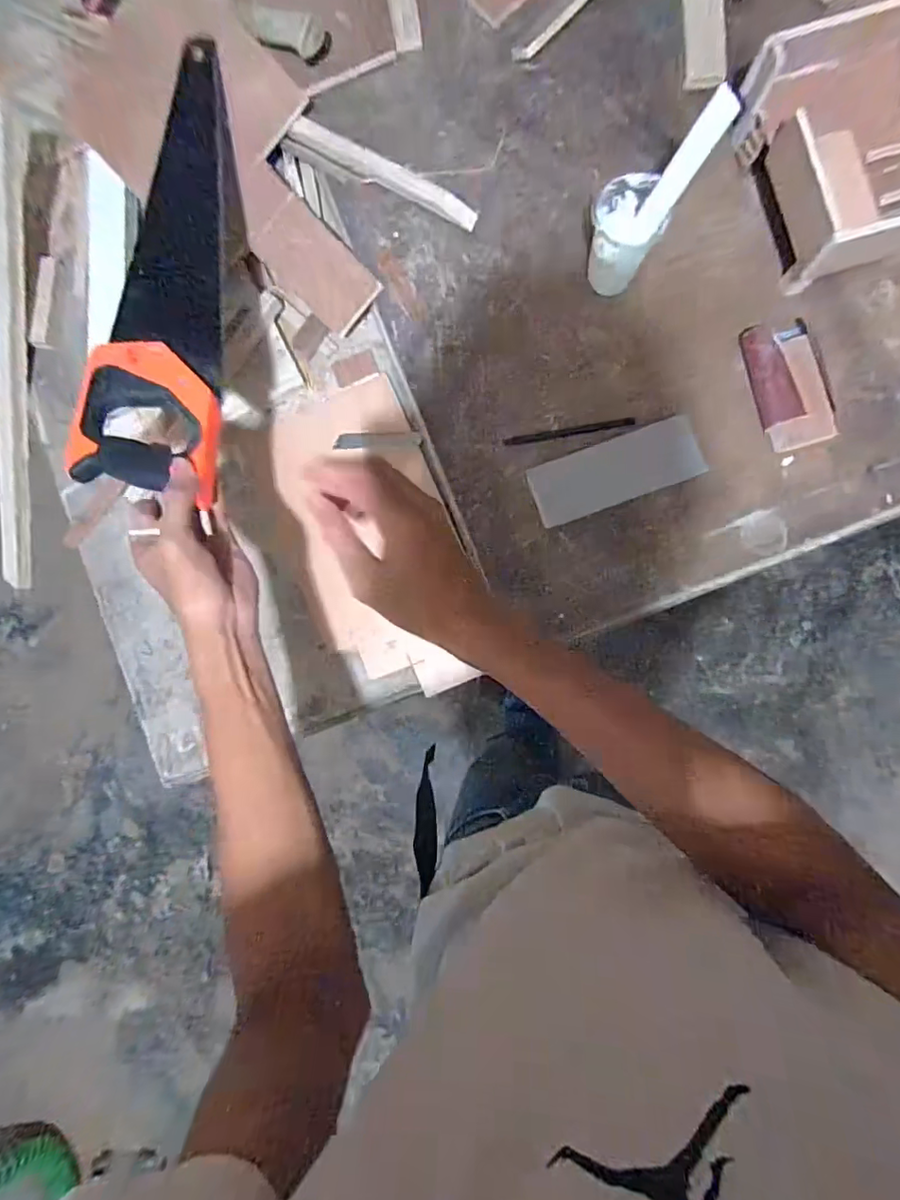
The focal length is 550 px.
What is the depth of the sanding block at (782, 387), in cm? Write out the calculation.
Opposite edges: (760, 325), (798, 450)
Physical span across the line of sight ≈ 13.0 cm
Span in pixels = √((798 − 760)² + (450 − 325)²) = 131 px
Depth = focal length × physical span / span in pixels = 550 × 13.0 / 131 = 54.6 cm
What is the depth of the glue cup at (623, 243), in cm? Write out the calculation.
Opposite edges: (627, 173), (620, 294)
Physical span across the line of sight ≈ 11.7 cm
Span in pixels = √((627 − 620)² + (294 − 173)²) = 121 px
Depth = focal length × physical span / span in pixels = 550 × 11.7 / 121 = 53.2 cm
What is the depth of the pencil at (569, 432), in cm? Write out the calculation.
Opposite edges: (502, 443), (636, 421)
Physical span across the line of sight ≈ 14.0 cm
Span in pixels = √((636 − 502)² + (443 − 421)²) = 136 px
Depth = focal length × physical span / span in pixels = 550 × 14.0 / 136 = 56.6 cm
